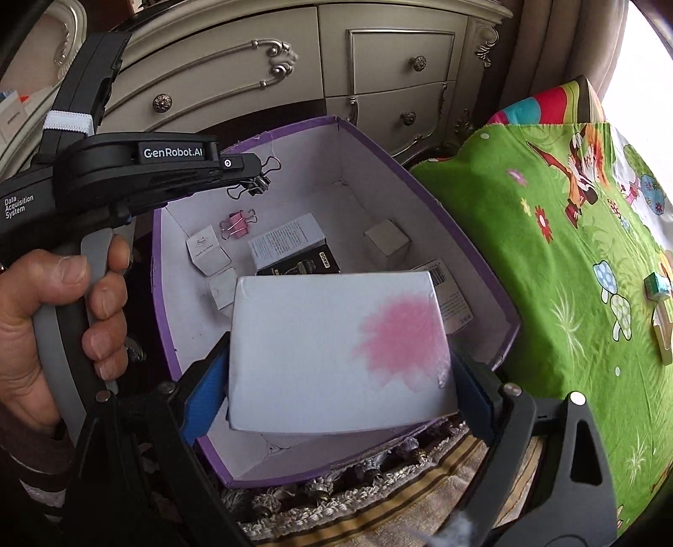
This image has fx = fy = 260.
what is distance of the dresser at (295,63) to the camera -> 0.268 m
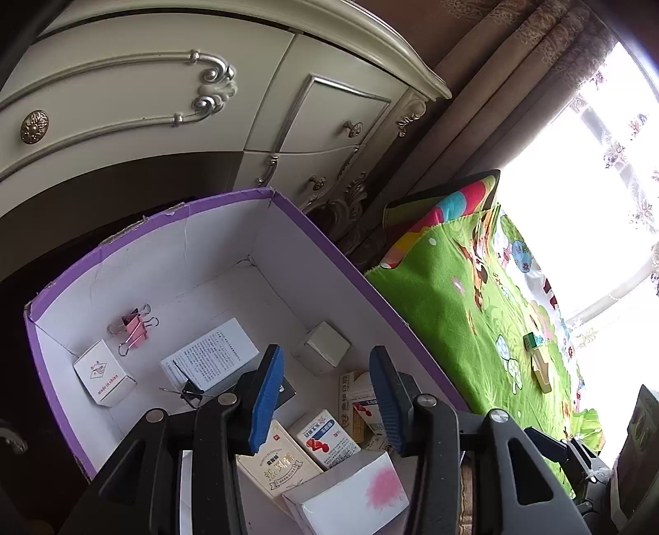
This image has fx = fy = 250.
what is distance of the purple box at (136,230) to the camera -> 0.140 m
